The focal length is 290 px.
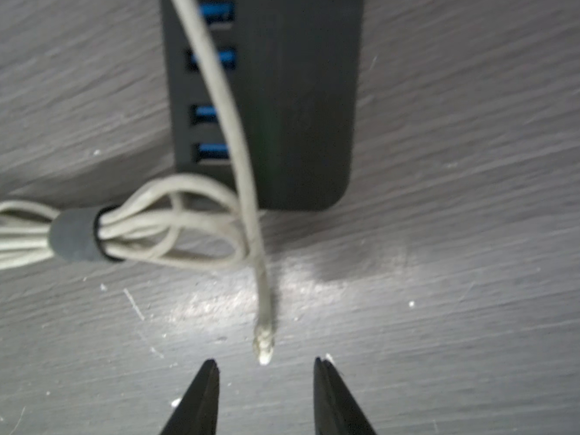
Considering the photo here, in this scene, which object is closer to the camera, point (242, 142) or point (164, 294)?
point (242, 142)

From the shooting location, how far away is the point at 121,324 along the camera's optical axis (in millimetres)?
138

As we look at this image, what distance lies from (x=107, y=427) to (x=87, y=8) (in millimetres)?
195

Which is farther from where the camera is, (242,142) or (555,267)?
(555,267)

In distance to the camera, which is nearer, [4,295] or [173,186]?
[173,186]

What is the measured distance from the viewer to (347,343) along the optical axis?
131 millimetres

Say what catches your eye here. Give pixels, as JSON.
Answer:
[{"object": "black USB hub", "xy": [262, 80]}, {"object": "bundled cable", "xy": [104, 233]}]

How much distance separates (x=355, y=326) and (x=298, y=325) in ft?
0.079

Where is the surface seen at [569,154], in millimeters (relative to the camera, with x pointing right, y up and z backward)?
(90, 19, -100)

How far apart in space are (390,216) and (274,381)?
0.091m

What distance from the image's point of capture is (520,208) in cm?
10.6

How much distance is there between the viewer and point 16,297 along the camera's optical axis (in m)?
0.139

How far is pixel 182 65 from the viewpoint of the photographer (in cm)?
7.8

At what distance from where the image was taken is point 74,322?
5.54 inches

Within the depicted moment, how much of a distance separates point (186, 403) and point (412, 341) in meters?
0.094

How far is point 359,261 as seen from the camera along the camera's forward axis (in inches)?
4.63

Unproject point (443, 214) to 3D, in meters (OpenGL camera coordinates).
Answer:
(0.055, 0.001, -0.109)

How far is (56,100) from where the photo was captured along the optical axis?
0.346ft
